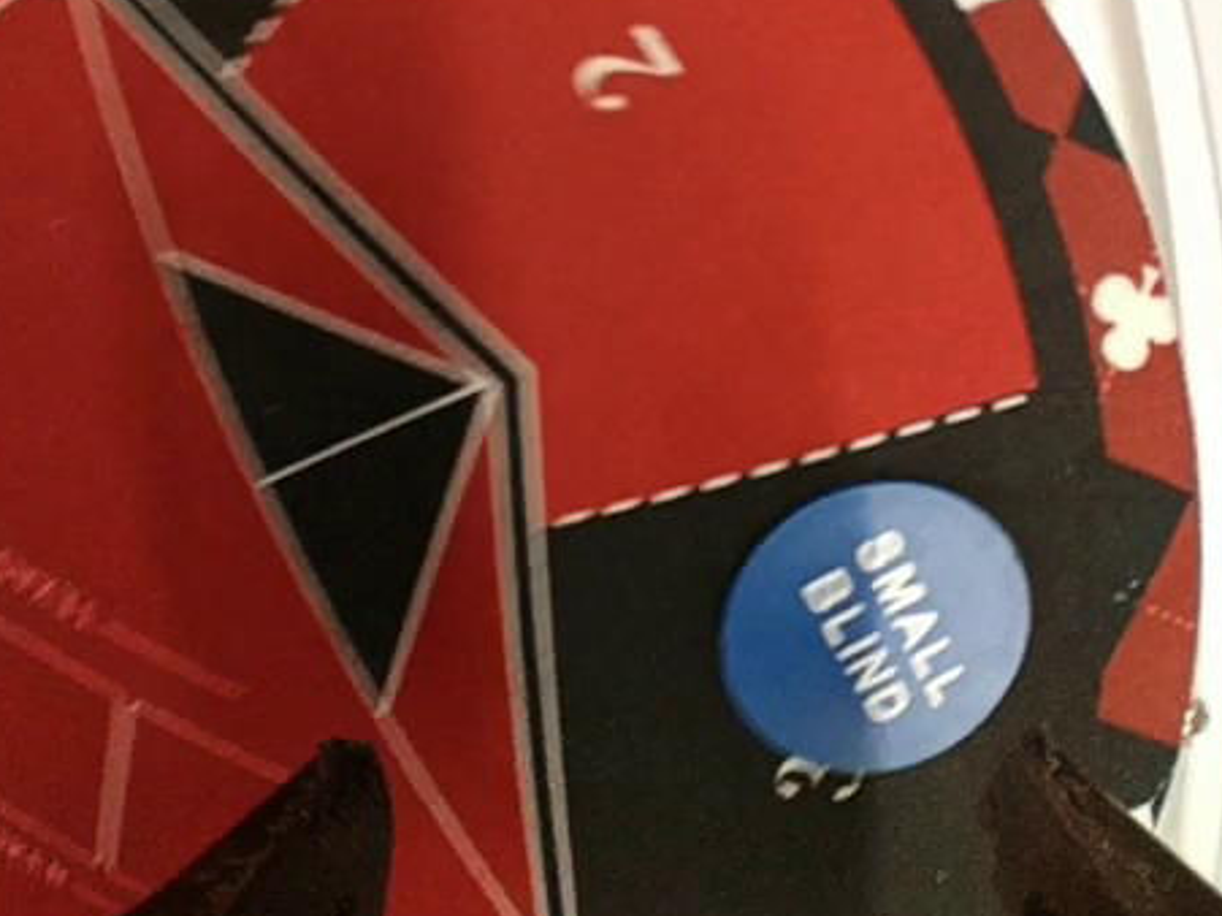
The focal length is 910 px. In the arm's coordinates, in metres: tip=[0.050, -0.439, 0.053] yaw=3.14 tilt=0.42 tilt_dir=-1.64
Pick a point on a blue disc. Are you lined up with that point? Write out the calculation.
Blue disc: pixel (876, 630)
Going straight down, the gripper lands at: (685, 664)
Gap right in the image ≈ 0.029 m
Gap up in the image ≈ 0.006 m
Image right, in the arm's axes = (cos(yaw), sin(yaw)) = (cos(3.14), sin(3.14)) = (-1.000, 0.002)
Image up, in the arm's axes = (-sin(yaw), cos(yaw)) = (-0.002, -1.000)
Move = gap right × image right + gap up × image up = 0.029 × (-1.000, 0.002) + 0.006 × (-0.002, -1.000) = (-0.029, -0.006) m
Target = tip + move = (0.050, -0.439) + (-0.029, -0.006) = (0.021, -0.445) m
Length of the move = √((-0.029)² + (-0.006)²) = 0.030 m
Lined up (within 0.02 m)? 0.030 ≥ 0.02, so no
